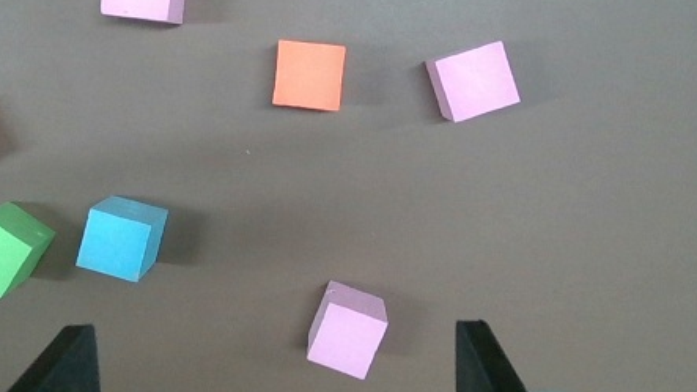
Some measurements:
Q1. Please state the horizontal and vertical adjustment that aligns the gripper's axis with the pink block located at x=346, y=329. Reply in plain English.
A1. Move 4.2 cm to the right and 19.6 cm down.

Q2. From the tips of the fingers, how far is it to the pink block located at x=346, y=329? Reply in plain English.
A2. Distance is 43.7 cm.

